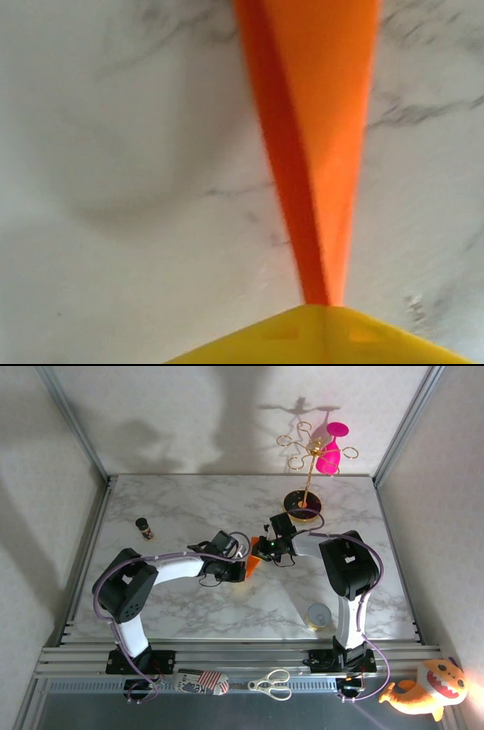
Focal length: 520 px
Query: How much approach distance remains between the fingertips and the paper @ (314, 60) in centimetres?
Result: 3.3 cm.
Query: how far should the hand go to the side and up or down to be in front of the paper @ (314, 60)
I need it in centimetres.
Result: Left 0.2 cm and up 4.2 cm.
